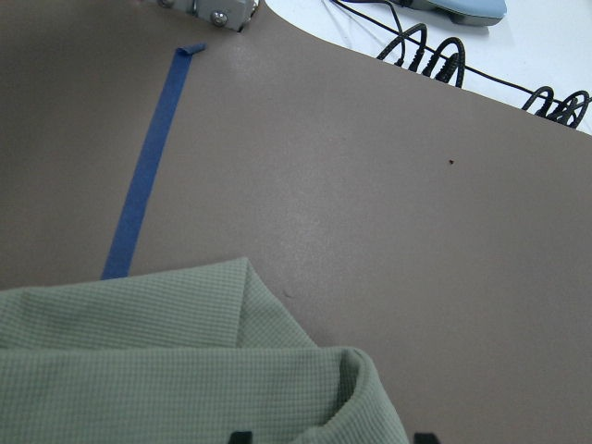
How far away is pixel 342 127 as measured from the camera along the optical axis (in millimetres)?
274

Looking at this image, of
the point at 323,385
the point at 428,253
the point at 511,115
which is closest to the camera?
the point at 323,385

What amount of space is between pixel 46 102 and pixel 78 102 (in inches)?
0.56

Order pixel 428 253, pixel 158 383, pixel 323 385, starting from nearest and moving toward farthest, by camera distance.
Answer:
pixel 158 383, pixel 323 385, pixel 428 253

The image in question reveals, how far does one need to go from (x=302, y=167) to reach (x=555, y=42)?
63.2 centimetres

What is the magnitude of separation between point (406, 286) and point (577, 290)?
13.1 centimetres

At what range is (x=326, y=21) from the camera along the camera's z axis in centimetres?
49.9

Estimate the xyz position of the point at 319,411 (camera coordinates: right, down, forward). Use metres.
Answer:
(0.010, 0.084, 0.188)

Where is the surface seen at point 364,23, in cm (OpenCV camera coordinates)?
(8.2, -24.0, 52.0)

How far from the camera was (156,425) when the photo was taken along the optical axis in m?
0.164

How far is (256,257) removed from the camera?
0.697ft

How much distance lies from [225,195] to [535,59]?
1.944 feet

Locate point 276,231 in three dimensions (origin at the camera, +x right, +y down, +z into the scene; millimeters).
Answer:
(-11, 6, 223)

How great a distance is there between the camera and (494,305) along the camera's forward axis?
24.9cm

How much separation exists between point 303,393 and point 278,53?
0.696 ft

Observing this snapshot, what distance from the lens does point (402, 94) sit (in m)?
0.311

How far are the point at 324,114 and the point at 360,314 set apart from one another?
0.131m

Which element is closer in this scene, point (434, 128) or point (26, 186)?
point (26, 186)

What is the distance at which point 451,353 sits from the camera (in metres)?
0.224

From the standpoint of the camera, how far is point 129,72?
238mm

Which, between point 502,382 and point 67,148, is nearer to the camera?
point 67,148

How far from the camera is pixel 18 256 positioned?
17.6 cm

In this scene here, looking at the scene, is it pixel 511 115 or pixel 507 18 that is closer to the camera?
pixel 511 115
